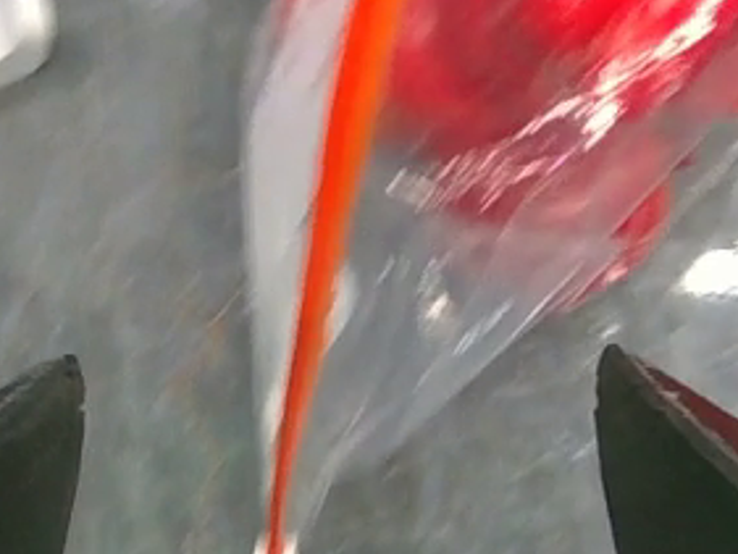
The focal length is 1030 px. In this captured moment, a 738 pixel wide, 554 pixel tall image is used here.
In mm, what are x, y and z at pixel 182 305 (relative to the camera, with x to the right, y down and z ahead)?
(-75, 11, 412)

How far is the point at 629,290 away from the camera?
0.379 m

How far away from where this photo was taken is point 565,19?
0.665ft

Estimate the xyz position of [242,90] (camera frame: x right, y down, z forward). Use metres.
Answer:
(-0.053, -0.078, 0.427)

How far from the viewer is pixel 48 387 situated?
13.1 cm

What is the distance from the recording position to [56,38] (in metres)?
0.451

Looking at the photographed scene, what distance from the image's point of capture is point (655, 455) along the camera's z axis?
4.88 inches

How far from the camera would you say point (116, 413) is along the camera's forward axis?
0.407 meters

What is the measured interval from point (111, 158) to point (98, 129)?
15 millimetres

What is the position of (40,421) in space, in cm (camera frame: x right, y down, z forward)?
(-4.0, 1.8, 12.6)

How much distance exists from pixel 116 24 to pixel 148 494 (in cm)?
20.2

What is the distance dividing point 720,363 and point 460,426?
0.095 meters

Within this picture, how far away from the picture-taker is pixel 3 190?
1.440 ft

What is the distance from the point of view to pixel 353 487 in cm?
38.3

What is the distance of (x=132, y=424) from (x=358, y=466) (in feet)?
0.303

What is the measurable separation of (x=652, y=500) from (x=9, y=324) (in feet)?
1.154

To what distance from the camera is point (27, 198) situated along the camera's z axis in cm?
43.6
